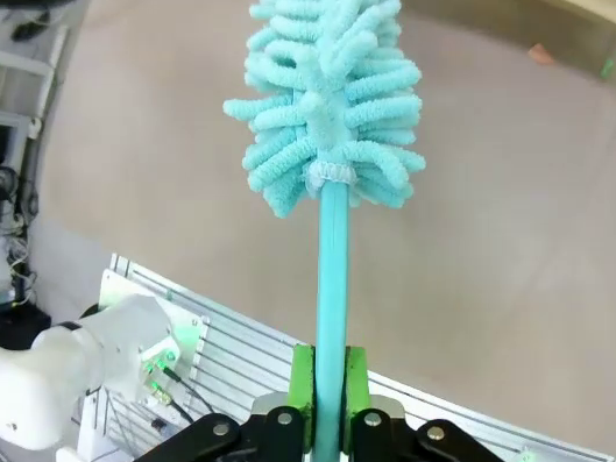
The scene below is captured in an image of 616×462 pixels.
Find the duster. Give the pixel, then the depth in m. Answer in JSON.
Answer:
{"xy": [330, 85], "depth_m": 0.128}

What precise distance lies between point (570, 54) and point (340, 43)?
41.0 cm

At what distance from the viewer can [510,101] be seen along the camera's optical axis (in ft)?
1.351

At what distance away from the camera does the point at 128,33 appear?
556 mm

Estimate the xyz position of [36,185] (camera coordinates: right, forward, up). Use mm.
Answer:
(-1396, 1843, 246)

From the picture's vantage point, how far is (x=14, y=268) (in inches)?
73.29

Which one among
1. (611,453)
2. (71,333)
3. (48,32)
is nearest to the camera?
(611,453)

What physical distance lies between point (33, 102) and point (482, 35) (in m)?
2.179

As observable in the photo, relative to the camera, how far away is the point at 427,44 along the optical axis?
0.434 meters

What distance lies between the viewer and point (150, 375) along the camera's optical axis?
2.208ft

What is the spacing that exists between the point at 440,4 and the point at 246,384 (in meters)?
0.652

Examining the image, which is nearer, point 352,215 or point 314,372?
point 314,372

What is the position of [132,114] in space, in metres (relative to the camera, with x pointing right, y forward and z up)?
(-0.255, 0.559, 0.171)

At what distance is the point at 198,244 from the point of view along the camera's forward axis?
537 millimetres

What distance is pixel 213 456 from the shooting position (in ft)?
0.297

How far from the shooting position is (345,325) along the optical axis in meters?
0.124

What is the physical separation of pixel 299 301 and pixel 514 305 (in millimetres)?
252
